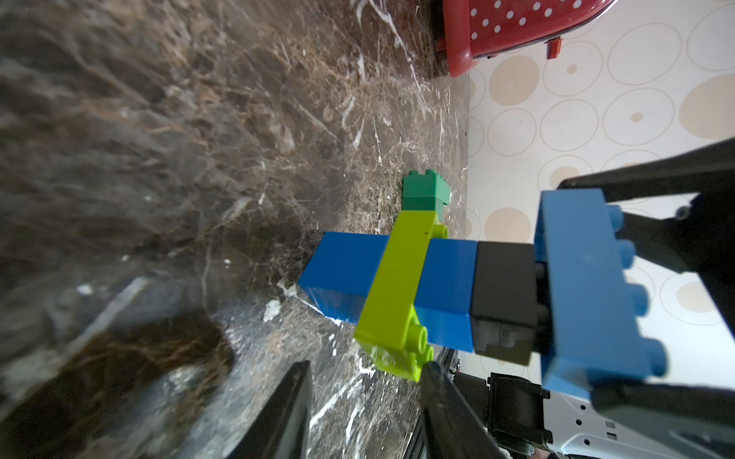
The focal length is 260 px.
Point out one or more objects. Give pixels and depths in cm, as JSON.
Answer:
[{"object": "lime green brick", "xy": [397, 286], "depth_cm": 10.1}, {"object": "black brick", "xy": [502, 297], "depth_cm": 8.6}, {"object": "blue brick", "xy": [345, 270], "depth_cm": 11.8}]

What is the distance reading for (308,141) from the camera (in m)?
0.126

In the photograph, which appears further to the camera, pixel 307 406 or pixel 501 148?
pixel 501 148

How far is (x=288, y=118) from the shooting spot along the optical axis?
115 mm

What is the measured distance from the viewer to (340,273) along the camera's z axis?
118mm

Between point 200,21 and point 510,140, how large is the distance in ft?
2.318

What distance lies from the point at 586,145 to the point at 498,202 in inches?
8.06

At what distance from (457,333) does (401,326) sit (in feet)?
0.071

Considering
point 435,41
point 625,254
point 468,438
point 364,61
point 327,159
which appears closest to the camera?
point 468,438

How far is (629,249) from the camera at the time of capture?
0.084m

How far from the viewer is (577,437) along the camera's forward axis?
1.016 ft

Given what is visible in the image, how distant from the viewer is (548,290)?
82 mm

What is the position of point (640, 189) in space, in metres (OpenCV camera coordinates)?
(0.103, -0.014, 0.095)

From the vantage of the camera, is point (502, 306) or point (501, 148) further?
point (501, 148)

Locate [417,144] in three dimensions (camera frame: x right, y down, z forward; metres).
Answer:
(0.058, -0.085, 0.276)

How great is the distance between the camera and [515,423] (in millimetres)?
354

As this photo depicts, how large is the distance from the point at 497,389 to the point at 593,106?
1.929 feet

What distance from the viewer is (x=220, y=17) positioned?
3.39 inches
